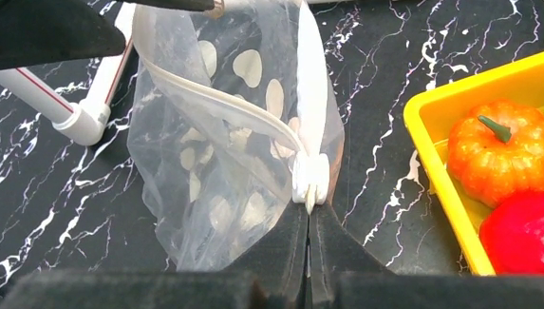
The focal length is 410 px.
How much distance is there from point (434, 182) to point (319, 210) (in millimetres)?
187

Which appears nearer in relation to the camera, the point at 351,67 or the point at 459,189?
the point at 459,189

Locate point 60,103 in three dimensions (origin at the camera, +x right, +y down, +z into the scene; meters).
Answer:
(-0.211, -0.052, 0.433)

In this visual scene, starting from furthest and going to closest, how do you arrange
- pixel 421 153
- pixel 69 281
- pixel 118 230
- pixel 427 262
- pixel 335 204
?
1. pixel 118 230
2. pixel 335 204
3. pixel 427 262
4. pixel 421 153
5. pixel 69 281

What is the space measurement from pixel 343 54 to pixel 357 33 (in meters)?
0.032

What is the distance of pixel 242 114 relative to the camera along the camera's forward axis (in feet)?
0.513

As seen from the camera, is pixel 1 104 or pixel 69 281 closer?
pixel 69 281

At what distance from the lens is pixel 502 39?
385mm

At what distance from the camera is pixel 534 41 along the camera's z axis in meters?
0.374

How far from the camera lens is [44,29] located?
0.649ft

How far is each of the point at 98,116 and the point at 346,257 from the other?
1.460ft

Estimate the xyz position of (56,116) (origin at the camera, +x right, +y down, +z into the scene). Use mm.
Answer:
(-215, -38, 435)

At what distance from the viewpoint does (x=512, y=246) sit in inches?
9.28

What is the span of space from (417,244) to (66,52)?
27.2 centimetres

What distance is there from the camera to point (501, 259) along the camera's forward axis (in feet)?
0.789

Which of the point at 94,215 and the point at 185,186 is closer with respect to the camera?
the point at 185,186

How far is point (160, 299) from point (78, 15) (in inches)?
8.42

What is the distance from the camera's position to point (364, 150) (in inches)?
14.82

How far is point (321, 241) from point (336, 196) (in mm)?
272

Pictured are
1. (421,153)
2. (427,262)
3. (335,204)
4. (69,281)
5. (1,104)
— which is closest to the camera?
(69,281)

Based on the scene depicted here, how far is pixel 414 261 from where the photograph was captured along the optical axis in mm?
316

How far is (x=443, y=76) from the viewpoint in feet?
1.269

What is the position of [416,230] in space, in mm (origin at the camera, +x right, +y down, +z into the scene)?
(118, 62, 327)
